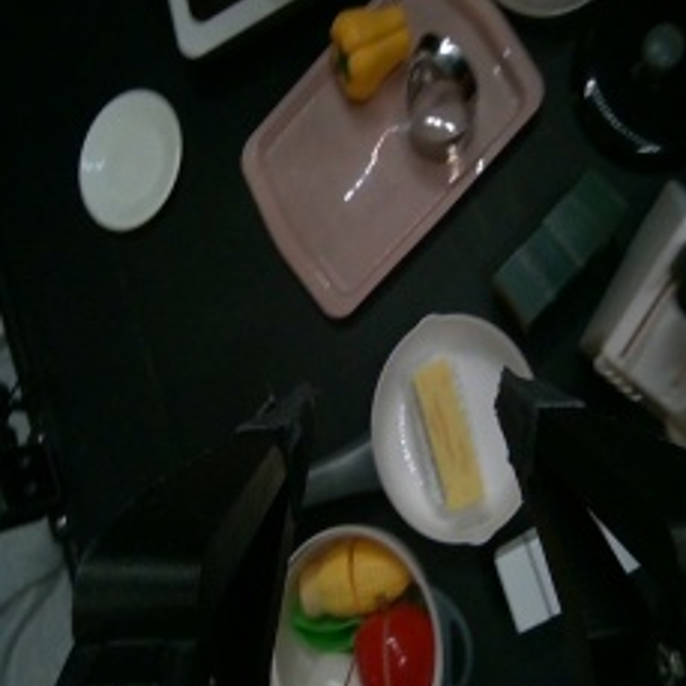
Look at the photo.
Where should a robot be, right or left of the round white plate at (130, 160), to push it away from the side edge of the picture it's nearest?
Left

If the image is split into two equal columns numbered 0 and 1 from the left, which holds the round white plate at (130, 160), column 0 or column 1?
Column 0

If this photo were mirrored left to right, would the pale oblong sushi roll end up on the right half?
No

